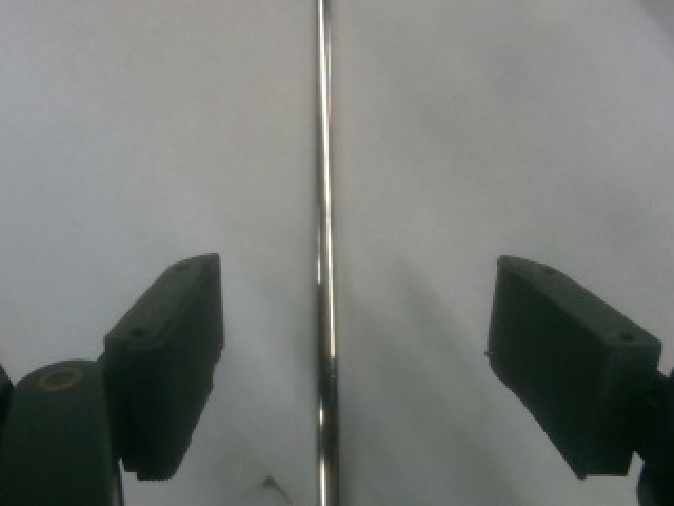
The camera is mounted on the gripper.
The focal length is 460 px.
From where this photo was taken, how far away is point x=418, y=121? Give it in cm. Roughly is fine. 14 cm
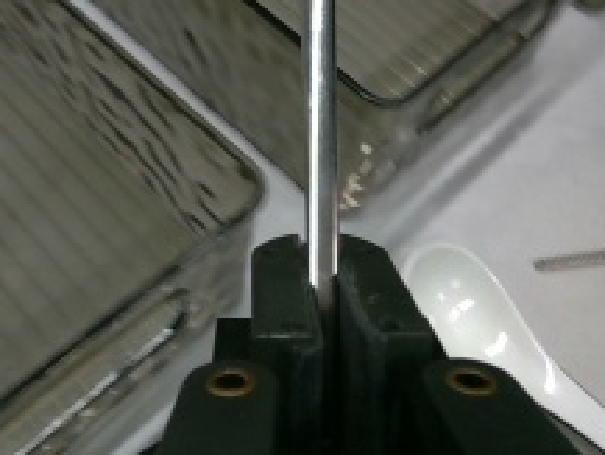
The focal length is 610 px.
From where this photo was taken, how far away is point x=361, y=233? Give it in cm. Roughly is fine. 25 cm
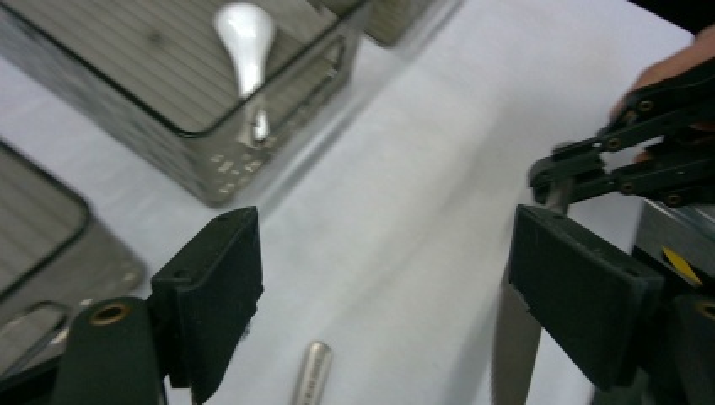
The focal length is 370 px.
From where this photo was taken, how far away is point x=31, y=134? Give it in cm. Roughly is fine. 22 cm
